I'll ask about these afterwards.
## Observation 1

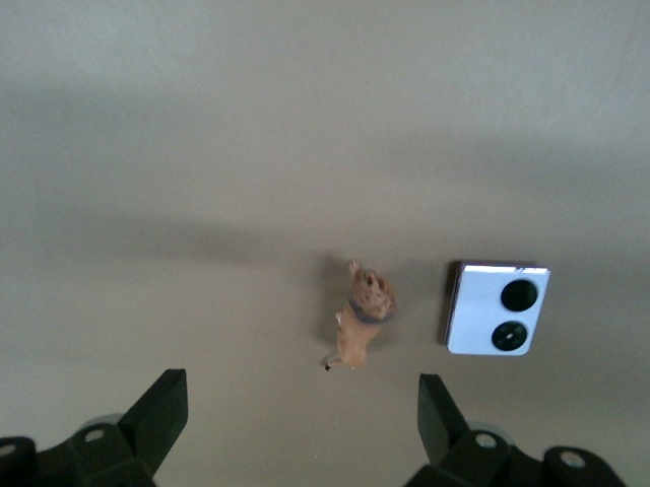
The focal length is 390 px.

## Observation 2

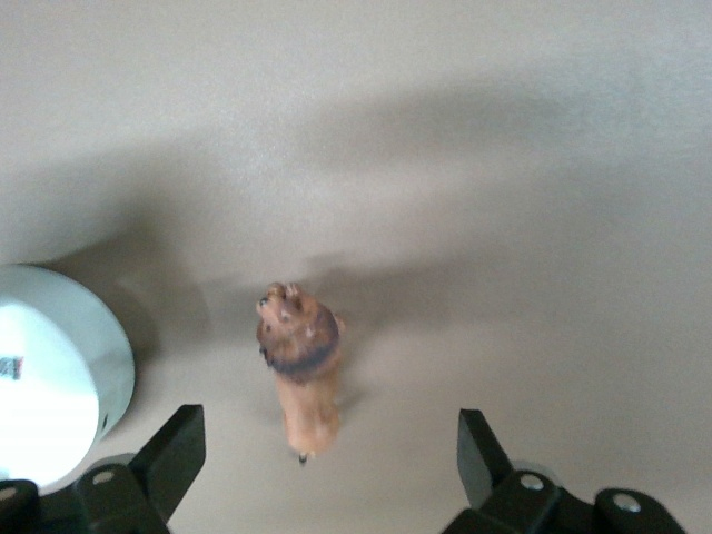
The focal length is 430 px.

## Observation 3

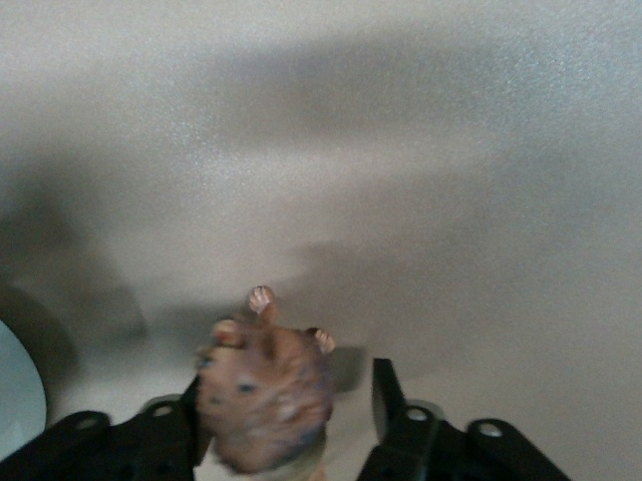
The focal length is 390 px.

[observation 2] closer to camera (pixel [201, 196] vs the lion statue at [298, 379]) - The lion statue at [298, 379]
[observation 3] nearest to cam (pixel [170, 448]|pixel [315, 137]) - Pixel [170, 448]
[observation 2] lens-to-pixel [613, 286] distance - 0.232 metres
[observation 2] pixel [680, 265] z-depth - 0.228 metres
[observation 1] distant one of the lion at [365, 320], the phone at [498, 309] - The phone
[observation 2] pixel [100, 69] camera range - 0.209 metres
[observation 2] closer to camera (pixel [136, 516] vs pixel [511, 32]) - Pixel [136, 516]
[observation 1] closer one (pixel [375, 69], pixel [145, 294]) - Pixel [375, 69]
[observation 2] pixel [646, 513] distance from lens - 0.093 metres
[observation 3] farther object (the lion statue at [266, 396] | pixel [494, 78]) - Pixel [494, 78]
